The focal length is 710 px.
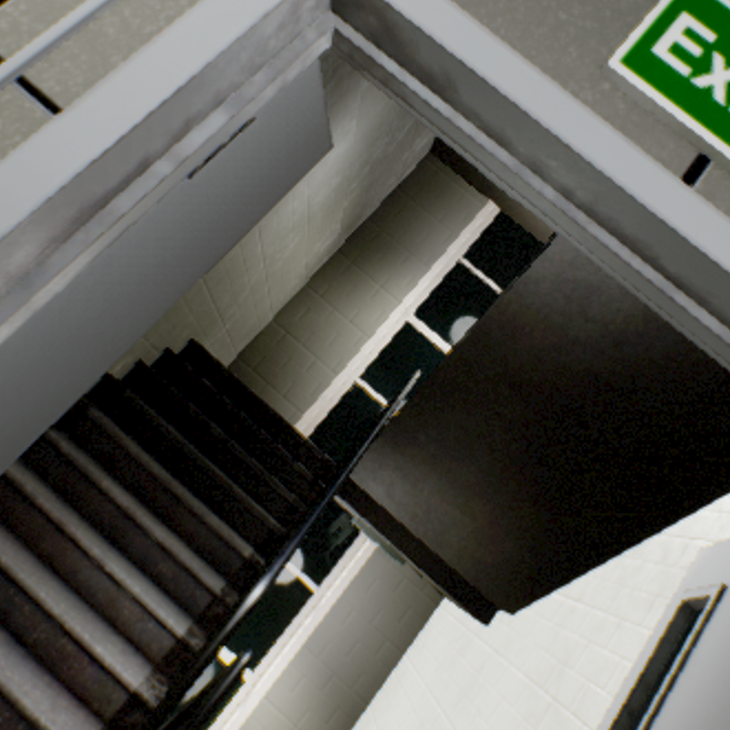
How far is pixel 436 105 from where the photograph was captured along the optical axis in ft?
3.95

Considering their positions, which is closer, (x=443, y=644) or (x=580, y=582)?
(x=580, y=582)

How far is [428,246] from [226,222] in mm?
6219

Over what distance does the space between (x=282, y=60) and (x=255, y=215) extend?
1.54 ft

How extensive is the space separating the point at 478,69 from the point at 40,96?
669mm

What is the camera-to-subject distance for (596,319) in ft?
11.2

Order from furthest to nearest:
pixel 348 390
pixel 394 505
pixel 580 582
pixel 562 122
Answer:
1. pixel 348 390
2. pixel 394 505
3. pixel 580 582
4. pixel 562 122

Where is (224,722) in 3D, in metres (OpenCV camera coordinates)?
(-1.18, 3.02, 6.88)

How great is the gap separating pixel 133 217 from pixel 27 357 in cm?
34

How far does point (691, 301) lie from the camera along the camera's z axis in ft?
3.88

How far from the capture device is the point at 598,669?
368 cm

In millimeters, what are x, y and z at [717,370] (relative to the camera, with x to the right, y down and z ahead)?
(1649, 11, 3229)

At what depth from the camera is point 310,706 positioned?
6.81 m

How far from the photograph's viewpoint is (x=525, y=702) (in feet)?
13.6

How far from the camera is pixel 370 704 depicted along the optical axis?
681 centimetres

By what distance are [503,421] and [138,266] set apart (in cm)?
308

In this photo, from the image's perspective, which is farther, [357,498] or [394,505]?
[357,498]

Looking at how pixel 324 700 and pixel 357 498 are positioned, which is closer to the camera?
pixel 357 498

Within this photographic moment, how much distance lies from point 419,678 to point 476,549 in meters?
1.68

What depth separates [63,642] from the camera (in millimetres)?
3082

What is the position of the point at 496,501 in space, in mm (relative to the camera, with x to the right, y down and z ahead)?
(844, 812, 4581)

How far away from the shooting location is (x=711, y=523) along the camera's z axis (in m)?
3.58

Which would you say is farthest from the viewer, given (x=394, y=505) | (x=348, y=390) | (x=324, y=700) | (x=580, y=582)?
(x=348, y=390)
